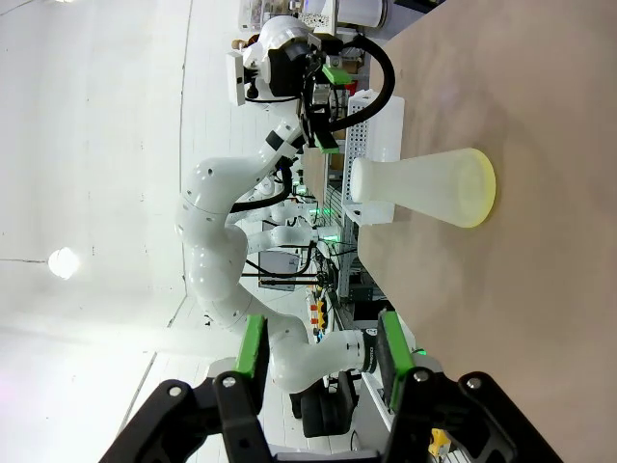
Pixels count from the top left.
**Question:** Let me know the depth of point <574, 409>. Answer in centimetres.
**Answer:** 22.5

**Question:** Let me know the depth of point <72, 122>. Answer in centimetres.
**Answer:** 338.1

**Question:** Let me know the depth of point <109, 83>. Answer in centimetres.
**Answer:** 335.3

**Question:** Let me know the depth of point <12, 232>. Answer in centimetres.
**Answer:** 347.0

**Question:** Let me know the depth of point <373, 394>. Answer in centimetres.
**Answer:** 102.3

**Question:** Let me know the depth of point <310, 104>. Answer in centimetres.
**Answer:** 42.8

